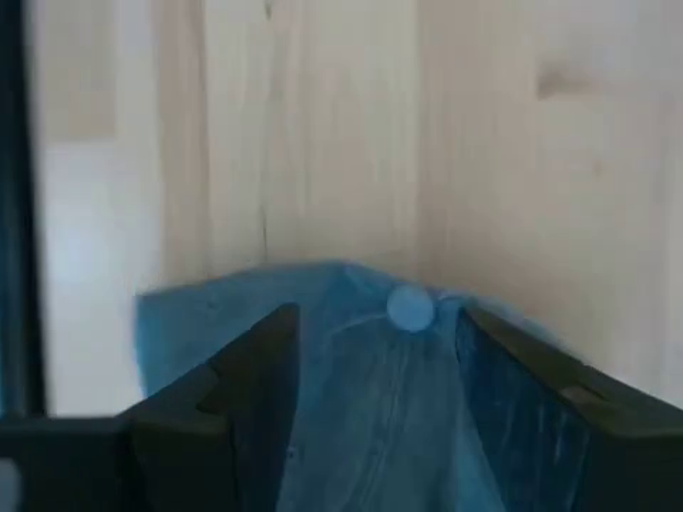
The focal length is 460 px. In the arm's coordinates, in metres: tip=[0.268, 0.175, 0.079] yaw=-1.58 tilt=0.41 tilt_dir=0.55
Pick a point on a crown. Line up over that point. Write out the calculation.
Crown: pixel (377, 377)
Going straight down, the gripper lands at: (407, 299)
Gap right in the image ≈ -0.012 m
Gap up in the image ≈ -0.030 m
Image right, in the arm's axes = (cos(yaw), sin(yaw)) = (cos(-1.58), sin(-1.58)) = (-0.009, -1.000)
Image up, in the arm's axes = (-sin(yaw), cos(yaw)) = (1.000, -0.009)
Move = gap right × image right + gap up × image up = -0.012 × (-0.009, -1.000) + (-0.030) × (1.000, -0.009) = (-0.030, 0.012) m
Goal = tip + move = (0.268, 0.175) + (-0.030, 0.012) = (0.238, 0.187) m
Length of the move = √((-0.030)² + 0.012²) = 0.032 m
Already lined up (within 0.02 m)? 0.032 ≥ 0.02, so no
